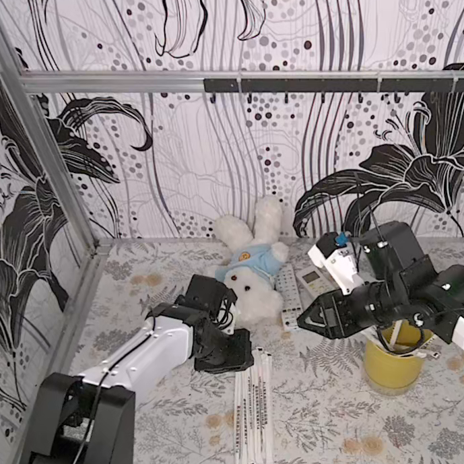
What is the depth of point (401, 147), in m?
1.082
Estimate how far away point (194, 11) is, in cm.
85.8
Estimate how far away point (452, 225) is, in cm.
125.4
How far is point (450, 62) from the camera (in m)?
0.940
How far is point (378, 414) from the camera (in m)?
0.944
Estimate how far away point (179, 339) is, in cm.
64.5
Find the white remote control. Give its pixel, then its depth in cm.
(286, 282), 113.1 cm
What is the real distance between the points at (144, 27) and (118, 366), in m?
0.649
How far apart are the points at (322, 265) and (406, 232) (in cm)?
14.8
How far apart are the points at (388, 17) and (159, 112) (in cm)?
48.0
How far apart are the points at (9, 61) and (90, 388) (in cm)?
71.1
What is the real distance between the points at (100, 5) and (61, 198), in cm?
45.6
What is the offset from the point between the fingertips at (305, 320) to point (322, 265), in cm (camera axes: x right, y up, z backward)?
2.3, 8.3, 6.0
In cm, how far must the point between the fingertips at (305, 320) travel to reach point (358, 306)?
12.4
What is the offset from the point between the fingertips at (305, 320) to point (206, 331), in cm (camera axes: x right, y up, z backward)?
-14.5, -1.3, 5.0
